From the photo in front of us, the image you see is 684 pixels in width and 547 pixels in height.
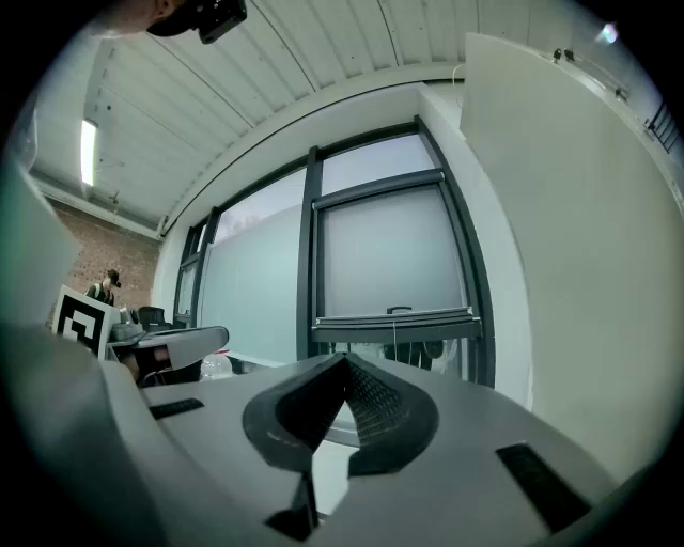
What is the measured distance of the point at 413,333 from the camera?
0.682 metres

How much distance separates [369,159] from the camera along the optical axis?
116.5 centimetres

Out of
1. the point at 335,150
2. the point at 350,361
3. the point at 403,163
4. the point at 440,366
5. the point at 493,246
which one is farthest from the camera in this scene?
the point at 335,150

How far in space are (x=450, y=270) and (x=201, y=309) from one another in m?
2.349

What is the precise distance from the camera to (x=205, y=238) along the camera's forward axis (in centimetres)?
168.3

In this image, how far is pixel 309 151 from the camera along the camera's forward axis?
1275 mm

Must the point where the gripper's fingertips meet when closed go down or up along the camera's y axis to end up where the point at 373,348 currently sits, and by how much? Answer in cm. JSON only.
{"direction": "down", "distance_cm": 34.3}

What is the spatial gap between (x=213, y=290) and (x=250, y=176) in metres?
1.313

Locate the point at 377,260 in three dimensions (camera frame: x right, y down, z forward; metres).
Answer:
(0.188, -0.072, 0.902)

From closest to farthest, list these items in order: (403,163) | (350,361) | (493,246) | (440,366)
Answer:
(350,361), (493,246), (440,366), (403,163)

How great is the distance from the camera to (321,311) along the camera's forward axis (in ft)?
2.981

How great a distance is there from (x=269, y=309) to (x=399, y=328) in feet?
2.874

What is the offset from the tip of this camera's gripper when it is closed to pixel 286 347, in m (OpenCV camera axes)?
(-0.366, 0.434, 0.855)

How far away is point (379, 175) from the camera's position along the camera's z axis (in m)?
1.084

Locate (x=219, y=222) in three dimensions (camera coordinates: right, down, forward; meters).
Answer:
(-1.702, -0.683, 1.833)

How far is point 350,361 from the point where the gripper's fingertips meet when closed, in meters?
0.014

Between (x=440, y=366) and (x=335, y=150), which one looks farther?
(x=335, y=150)

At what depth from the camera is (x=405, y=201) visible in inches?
36.41

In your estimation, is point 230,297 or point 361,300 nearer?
point 361,300

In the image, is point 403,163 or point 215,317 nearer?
point 403,163

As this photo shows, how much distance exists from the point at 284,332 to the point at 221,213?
6.626 ft

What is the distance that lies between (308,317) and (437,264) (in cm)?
74.7

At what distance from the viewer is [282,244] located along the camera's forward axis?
1.198m

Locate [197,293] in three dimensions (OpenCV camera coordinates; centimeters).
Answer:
(-173.2, 24.1, 150.7)

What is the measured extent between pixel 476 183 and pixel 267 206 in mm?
1642

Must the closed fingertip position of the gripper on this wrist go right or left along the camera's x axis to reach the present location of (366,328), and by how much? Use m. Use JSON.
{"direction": "right", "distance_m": 0.112}

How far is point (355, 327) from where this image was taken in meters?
0.785
